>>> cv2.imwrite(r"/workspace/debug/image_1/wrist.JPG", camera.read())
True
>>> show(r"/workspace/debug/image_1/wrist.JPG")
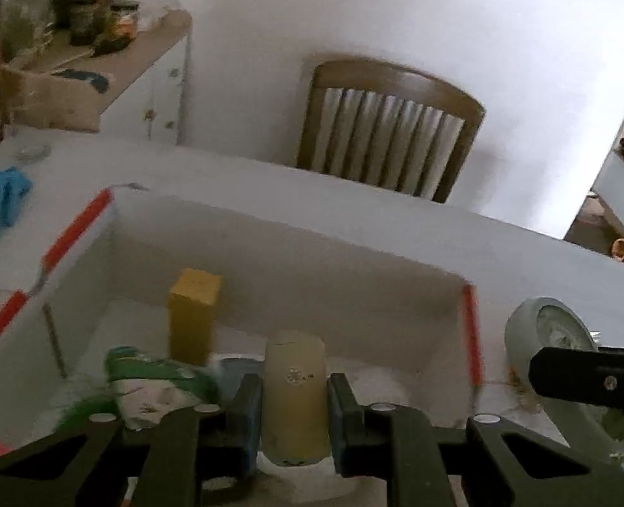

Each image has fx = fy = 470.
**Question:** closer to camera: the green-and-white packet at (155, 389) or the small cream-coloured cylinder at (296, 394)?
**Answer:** the small cream-coloured cylinder

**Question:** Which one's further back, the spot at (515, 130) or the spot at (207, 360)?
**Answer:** the spot at (515, 130)

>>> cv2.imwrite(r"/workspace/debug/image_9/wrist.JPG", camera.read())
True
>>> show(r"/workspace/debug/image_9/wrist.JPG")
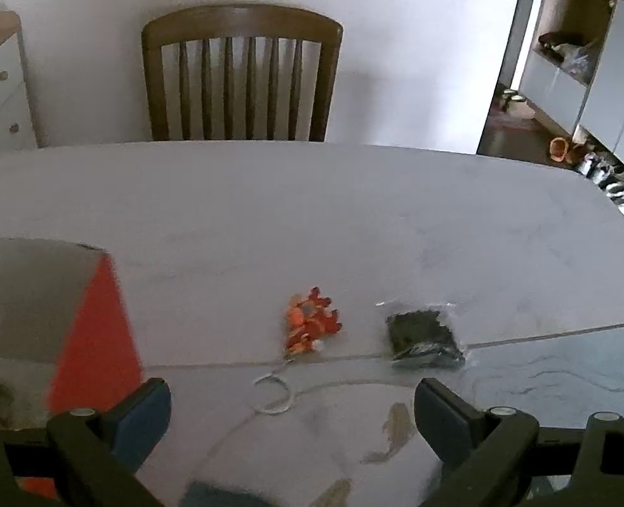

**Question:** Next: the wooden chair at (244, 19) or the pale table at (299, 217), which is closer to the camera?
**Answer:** the pale table

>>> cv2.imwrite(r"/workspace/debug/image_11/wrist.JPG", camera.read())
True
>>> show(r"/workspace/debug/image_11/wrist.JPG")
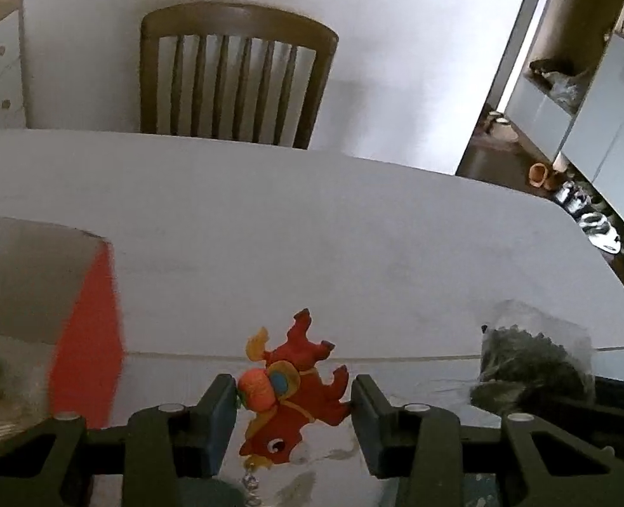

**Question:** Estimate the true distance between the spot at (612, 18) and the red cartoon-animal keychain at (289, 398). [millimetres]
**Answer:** 3113mm

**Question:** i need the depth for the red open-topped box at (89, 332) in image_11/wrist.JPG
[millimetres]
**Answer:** 222mm

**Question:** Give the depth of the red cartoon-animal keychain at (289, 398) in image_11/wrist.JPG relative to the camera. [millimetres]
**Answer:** 150mm

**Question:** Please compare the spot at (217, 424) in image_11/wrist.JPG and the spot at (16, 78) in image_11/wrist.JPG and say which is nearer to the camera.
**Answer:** the spot at (217, 424) in image_11/wrist.JPG

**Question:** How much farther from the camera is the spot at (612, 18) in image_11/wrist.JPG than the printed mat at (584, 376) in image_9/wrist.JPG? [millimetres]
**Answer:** 1863mm

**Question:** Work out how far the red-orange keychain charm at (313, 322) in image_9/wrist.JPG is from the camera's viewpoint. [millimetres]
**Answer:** 330mm

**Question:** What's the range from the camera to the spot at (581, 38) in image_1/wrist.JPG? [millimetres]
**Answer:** 1060mm

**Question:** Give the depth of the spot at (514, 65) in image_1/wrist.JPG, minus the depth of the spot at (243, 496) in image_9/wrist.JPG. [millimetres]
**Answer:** 888mm

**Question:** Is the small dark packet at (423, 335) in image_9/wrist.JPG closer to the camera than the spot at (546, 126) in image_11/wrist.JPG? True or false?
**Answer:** true

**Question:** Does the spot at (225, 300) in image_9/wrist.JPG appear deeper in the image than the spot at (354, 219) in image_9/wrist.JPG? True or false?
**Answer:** false

